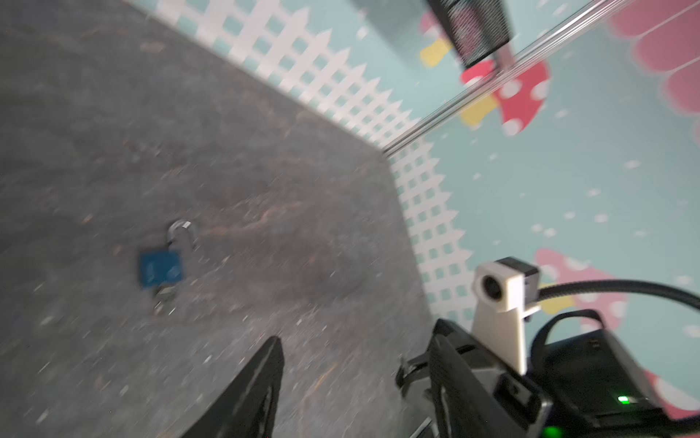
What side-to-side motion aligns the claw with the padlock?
Relative to the jaws, the side-to-side position of the padlock is 21.2 centimetres to the left.
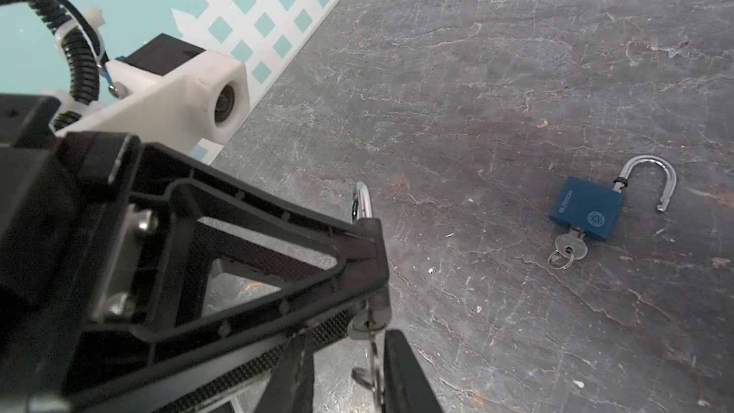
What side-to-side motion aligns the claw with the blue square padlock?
Relative to the jaws, the side-to-side position of the blue square padlock is 17.9 centimetres to the right.
